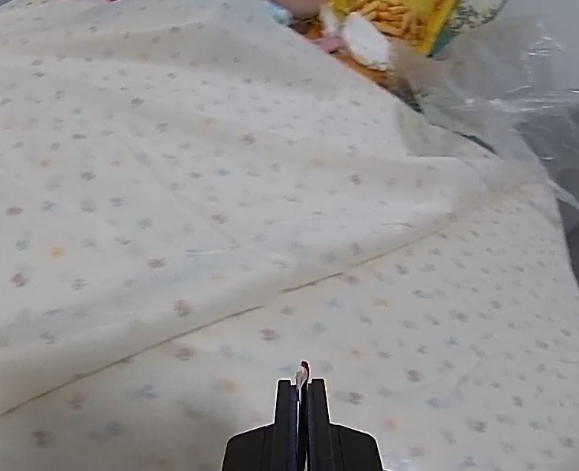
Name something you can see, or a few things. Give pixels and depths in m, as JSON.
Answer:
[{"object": "floral tablecloth", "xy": [113, 213], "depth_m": 0.259}]

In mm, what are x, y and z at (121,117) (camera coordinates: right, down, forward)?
(-123, -89, 326)

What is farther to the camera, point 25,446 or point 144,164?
point 144,164

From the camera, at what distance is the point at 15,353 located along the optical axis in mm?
163

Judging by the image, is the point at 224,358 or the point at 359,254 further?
the point at 359,254

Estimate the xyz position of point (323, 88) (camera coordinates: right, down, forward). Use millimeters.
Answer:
(35, -153, 472)

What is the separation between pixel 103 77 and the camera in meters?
0.351

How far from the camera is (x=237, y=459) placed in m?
0.088

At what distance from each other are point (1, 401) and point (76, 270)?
0.081 m

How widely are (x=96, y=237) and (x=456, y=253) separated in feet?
0.905

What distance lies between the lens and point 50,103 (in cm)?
30.9

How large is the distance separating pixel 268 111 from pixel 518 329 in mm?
283

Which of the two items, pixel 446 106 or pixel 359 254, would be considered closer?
pixel 359 254

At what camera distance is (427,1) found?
66.7cm

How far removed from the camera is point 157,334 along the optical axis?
0.675 feet

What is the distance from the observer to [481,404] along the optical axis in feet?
0.865

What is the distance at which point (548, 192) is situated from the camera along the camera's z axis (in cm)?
55.5

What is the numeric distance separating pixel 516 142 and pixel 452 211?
12.6 cm
